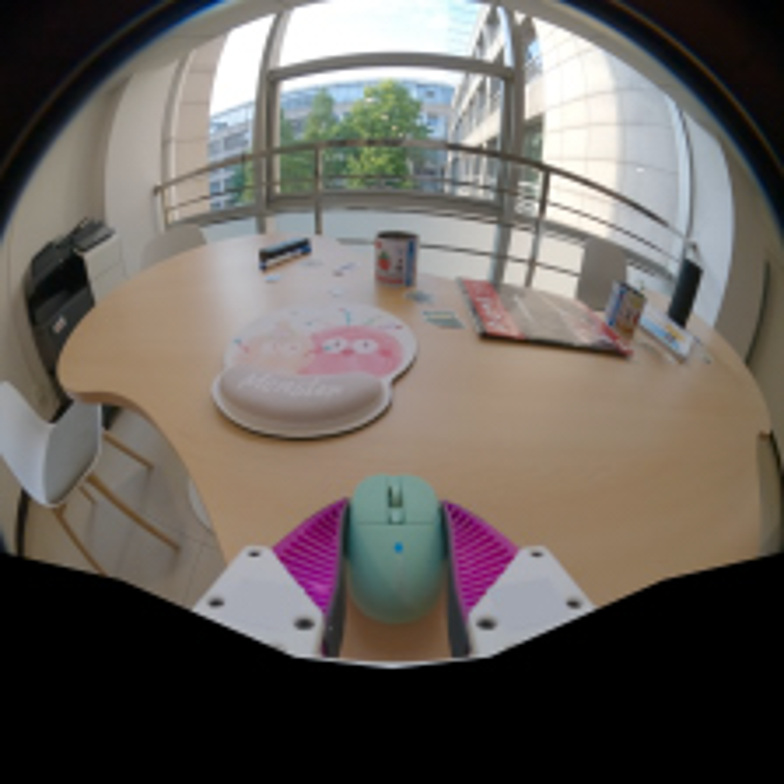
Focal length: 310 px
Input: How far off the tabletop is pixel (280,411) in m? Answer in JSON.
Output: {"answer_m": 0.016}
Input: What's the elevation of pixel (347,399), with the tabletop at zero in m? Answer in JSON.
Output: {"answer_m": 0.016}
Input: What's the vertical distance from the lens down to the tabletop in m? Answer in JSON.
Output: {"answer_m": 0.195}
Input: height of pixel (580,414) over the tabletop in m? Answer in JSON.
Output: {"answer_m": 0.000}
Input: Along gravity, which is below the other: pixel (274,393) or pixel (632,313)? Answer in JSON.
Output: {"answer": "pixel (274,393)"}
